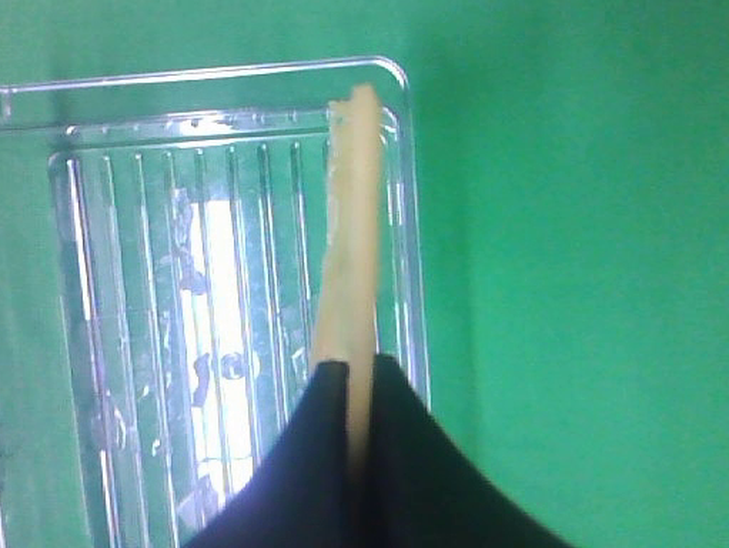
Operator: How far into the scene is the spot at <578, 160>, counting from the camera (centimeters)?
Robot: 23.1 centimeters.
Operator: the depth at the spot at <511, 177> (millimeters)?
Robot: 233 millimeters.
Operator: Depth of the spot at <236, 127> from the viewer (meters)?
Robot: 0.236 meters.
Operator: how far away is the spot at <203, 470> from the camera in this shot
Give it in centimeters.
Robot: 25.8 centimeters.
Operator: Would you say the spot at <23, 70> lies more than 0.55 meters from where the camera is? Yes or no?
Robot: No.
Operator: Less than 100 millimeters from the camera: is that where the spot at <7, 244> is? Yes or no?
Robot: No.
